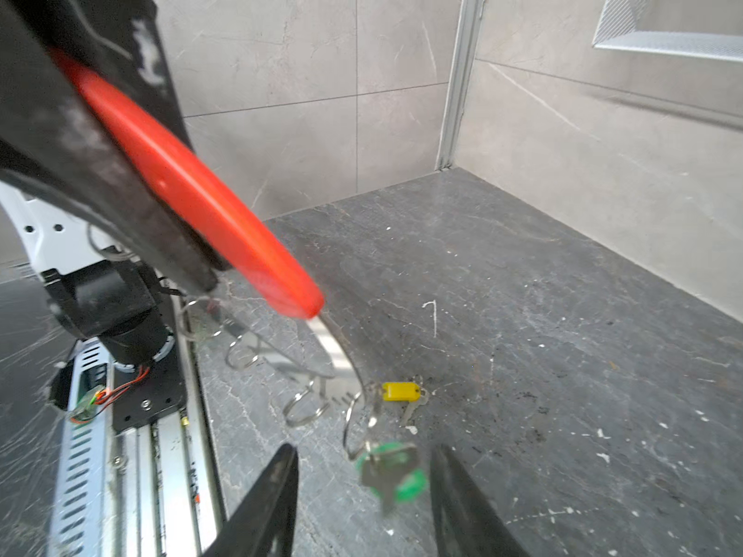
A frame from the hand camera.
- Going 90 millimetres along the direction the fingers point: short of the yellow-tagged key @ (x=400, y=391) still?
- yes
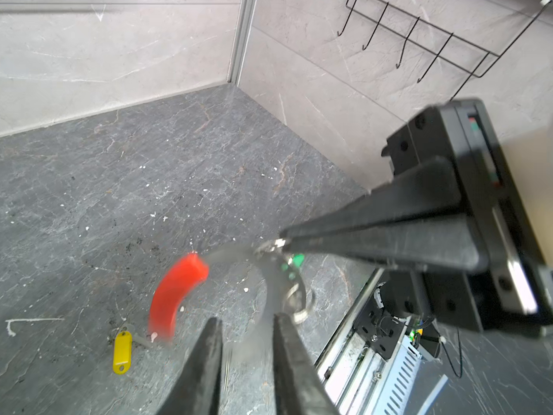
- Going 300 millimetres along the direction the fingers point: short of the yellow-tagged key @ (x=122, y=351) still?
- no
